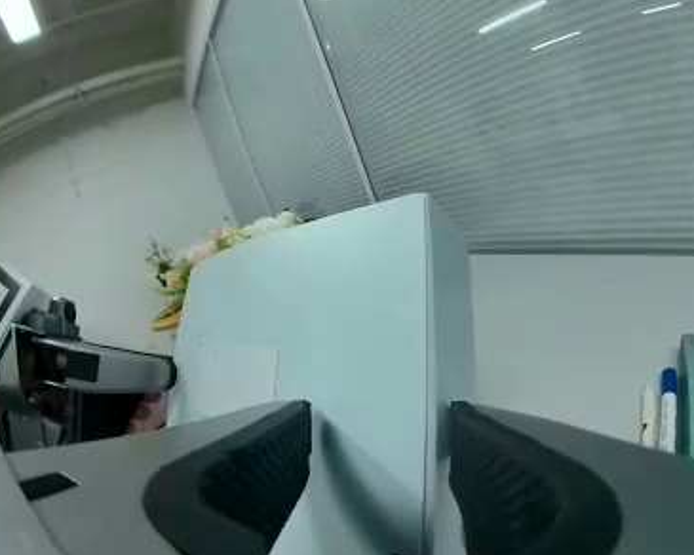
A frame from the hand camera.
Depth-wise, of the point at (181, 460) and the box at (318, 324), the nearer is the point at (181, 460).
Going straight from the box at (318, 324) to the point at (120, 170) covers 352.3cm.
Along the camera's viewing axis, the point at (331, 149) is 113.6cm out.
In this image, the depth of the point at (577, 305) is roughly 41.8cm.
